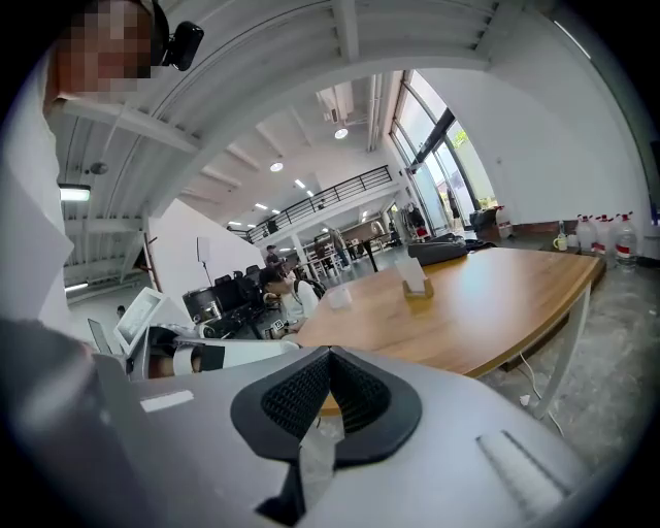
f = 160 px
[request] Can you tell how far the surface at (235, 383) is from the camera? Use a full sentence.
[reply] Along the camera's viewing axis, the surface at (235, 383) is 4.9 centimeters out.
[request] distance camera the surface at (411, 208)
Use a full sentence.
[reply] Measured from the camera, the surface at (411, 208) is 481.4 centimeters away.
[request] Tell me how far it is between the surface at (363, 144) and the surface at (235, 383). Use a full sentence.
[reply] A straight line from the surface at (363, 144) to the surface at (235, 383) would be 740.9 centimeters long.
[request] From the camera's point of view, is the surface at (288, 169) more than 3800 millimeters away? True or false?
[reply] true
